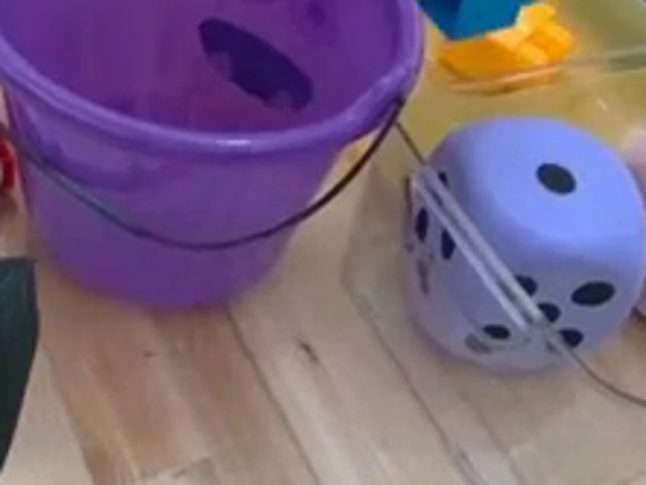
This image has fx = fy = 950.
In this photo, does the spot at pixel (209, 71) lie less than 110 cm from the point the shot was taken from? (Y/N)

Y

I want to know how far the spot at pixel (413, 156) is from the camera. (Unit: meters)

approx. 0.351 m

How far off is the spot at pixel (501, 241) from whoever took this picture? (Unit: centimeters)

approx. 36.8 cm

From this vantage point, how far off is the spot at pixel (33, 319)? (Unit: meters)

approx. 0.109 m

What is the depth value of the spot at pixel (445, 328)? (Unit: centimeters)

approx. 40.5 cm

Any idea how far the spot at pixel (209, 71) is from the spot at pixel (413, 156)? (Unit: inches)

approx. 5.2 in

